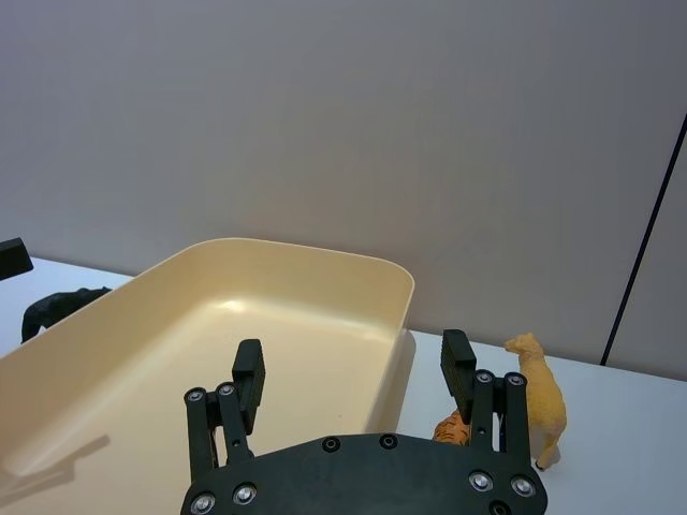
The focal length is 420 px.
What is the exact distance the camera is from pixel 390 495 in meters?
0.100

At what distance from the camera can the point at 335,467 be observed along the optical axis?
10.7 cm

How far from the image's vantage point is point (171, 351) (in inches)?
16.32

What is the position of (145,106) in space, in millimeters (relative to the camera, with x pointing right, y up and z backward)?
(-220, 166, -461)

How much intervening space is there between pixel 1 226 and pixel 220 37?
0.422m

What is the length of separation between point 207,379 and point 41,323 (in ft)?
0.522

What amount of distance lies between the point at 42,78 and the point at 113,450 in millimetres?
409

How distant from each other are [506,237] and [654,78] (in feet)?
0.562

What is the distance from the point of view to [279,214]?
470 millimetres

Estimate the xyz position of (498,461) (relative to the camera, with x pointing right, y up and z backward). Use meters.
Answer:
(0.039, -0.052, -0.107)

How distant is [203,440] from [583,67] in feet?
1.264

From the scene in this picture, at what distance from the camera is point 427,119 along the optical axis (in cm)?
39.2

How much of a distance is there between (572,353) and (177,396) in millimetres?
389

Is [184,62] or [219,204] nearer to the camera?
[184,62]

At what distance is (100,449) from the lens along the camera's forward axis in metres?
0.318

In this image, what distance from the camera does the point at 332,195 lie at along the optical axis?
0.444 meters

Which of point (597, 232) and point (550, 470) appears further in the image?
point (597, 232)

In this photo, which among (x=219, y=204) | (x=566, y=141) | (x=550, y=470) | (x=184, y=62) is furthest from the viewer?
(x=219, y=204)

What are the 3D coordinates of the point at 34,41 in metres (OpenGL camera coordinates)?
(-0.332, 0.231, -0.447)

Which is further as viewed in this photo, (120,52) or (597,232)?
(120,52)

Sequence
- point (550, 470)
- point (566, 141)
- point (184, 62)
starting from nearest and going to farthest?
point (550, 470), point (566, 141), point (184, 62)

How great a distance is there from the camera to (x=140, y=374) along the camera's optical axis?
1.259 feet

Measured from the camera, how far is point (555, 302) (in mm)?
421
